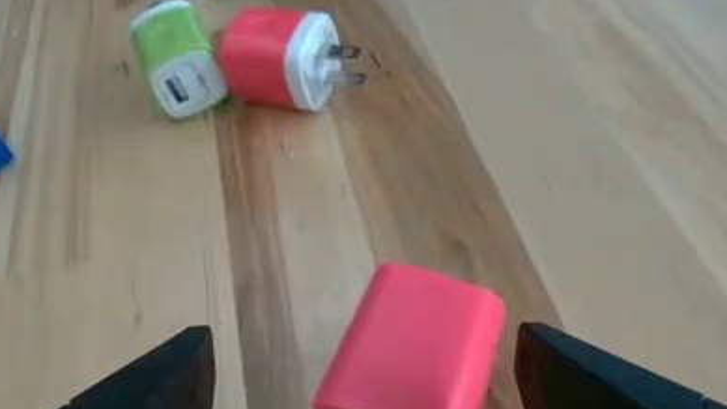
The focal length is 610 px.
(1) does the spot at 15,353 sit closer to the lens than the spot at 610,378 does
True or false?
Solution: False.
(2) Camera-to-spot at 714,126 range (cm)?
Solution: About 20.2 cm.
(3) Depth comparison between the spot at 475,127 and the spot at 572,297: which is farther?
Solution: The spot at 475,127.
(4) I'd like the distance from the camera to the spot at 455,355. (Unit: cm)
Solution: About 12.6 cm.
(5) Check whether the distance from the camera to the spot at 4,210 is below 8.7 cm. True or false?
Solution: False.
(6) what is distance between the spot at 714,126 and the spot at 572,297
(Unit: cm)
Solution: About 8.2 cm.
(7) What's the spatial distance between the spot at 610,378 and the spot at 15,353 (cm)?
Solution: About 16.8 cm.
